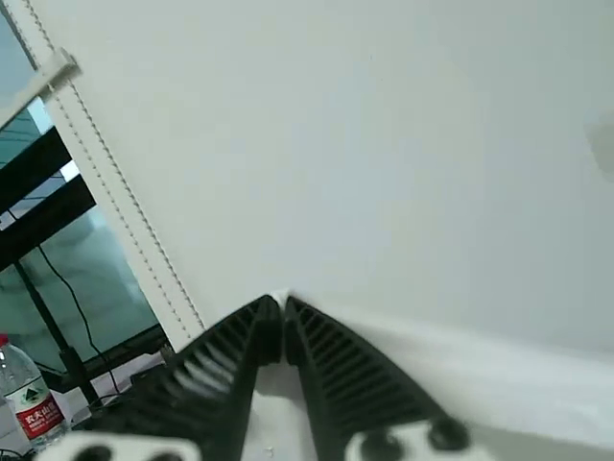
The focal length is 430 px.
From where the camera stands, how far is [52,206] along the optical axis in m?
1.390

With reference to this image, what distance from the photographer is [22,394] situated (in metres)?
0.878

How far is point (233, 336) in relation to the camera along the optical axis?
0.107 metres

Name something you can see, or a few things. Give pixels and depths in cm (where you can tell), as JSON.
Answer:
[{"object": "window blind", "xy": [106, 192]}, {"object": "white shirt", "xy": [480, 369]}, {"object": "plastic bottle", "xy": [21, 398], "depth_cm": 87.4}]

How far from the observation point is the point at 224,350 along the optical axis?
0.102 meters
